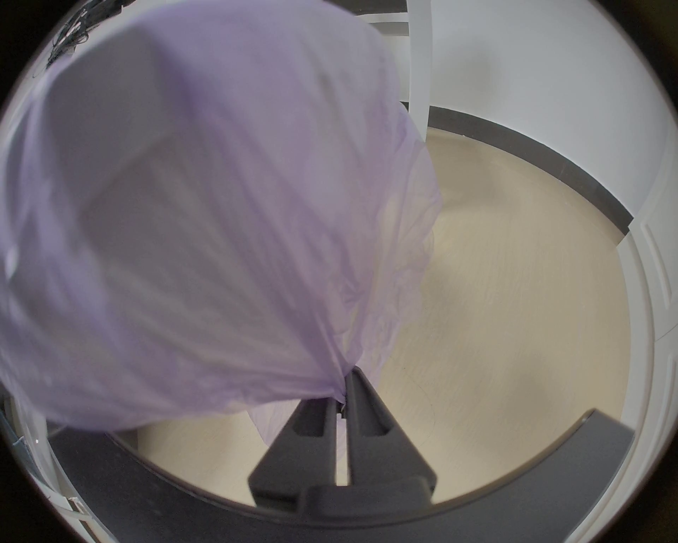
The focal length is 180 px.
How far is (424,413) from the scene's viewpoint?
0.160m

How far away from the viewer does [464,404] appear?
15.4 centimetres

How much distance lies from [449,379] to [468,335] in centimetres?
6.1

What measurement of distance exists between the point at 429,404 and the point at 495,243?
11.11 inches

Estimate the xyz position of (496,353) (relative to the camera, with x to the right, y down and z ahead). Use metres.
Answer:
(0.201, 0.103, 0.175)

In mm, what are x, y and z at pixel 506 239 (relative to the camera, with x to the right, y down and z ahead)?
(311, -59, 262)

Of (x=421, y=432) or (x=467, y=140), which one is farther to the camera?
(x=467, y=140)

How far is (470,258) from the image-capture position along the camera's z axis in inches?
10.01

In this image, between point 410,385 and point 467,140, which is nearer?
point 410,385

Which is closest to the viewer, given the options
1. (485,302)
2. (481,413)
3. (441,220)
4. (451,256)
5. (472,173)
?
(481,413)

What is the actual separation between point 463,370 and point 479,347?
38 mm

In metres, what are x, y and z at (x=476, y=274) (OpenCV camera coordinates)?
(0.209, 0.003, 0.238)

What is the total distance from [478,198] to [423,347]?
354 millimetres

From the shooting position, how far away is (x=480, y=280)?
0.232 meters

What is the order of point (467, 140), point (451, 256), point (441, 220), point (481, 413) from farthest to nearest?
point (467, 140)
point (441, 220)
point (451, 256)
point (481, 413)

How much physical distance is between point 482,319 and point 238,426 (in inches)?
13.77

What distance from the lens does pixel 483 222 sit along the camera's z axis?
0.955 ft

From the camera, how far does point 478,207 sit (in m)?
0.314

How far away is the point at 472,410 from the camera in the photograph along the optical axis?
148 millimetres

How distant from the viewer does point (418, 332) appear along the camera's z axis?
0.691 ft

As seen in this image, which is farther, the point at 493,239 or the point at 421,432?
the point at 493,239

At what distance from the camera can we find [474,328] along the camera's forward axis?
199 millimetres

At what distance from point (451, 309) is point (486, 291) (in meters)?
0.067
